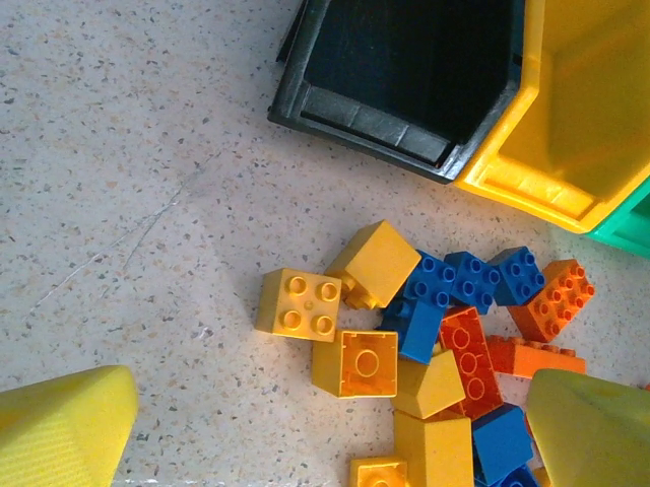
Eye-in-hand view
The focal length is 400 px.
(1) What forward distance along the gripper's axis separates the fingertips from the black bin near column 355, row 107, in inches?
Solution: 6.2
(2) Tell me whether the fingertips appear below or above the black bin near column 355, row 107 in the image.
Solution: below
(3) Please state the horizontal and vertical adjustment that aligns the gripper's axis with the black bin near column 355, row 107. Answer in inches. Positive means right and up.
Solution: 0.5, 1.6
